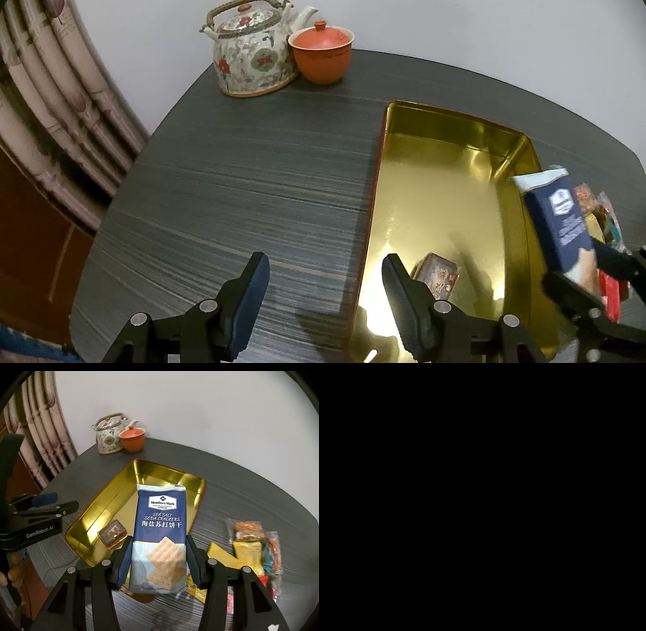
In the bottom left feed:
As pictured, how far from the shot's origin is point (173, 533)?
112 mm

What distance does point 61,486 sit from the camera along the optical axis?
0.309 metres

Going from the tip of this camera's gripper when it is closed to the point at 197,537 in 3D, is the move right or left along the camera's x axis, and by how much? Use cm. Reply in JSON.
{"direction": "right", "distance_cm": 6.9}

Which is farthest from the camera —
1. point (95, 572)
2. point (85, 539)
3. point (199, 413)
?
point (199, 413)

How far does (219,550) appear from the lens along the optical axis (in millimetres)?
183

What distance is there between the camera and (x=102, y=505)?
0.236 metres

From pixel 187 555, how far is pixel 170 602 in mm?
115

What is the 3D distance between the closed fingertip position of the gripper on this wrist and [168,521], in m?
0.027

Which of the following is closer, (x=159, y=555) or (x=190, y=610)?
(x=159, y=555)

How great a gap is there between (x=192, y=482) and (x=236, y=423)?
26.1 centimetres

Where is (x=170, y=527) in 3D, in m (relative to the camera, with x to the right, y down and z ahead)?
(0.011, 0.019, 0.115)

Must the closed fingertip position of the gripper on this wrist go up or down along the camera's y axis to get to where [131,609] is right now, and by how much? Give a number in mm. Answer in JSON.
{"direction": "down", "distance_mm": 126}

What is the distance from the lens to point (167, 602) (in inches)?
5.89

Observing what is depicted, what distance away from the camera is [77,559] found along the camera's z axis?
0.612 feet

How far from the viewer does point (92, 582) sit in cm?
5.5

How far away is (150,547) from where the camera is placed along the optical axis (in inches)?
4.18

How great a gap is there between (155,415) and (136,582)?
48.3cm

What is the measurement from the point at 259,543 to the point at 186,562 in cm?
20.6

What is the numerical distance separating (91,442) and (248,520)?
87.6cm

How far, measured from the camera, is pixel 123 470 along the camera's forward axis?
255mm

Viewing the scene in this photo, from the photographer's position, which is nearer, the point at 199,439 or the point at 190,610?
the point at 190,610

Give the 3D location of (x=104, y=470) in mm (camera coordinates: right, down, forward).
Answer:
(-165, -111, 338)

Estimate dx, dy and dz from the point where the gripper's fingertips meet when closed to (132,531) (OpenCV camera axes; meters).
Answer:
(-0.049, 0.009, 0.091)

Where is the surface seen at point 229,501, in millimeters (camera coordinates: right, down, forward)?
(169, -12, 259)

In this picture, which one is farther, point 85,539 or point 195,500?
point 195,500

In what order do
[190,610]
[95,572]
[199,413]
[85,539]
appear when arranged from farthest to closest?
[199,413] → [85,539] → [190,610] → [95,572]

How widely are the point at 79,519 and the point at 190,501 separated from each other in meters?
0.225
